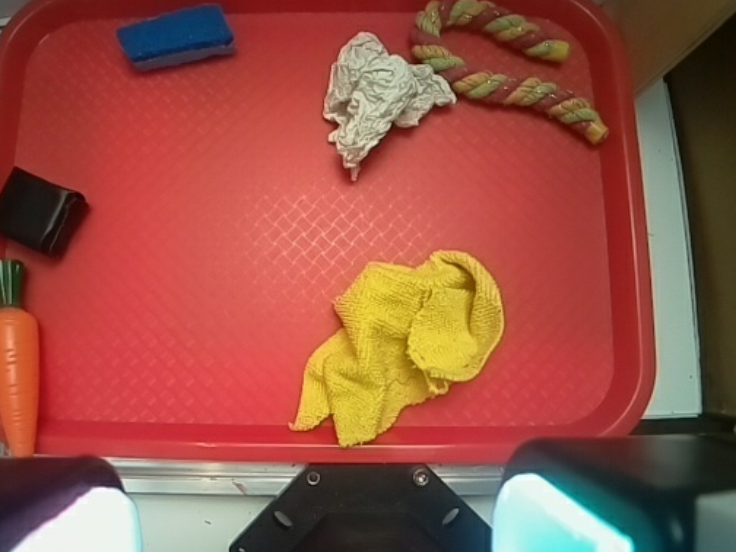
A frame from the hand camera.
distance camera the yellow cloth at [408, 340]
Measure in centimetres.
26 cm

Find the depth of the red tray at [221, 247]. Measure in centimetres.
29 cm

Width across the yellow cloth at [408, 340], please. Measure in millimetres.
76 mm

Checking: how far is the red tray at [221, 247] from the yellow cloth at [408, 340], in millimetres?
121 mm

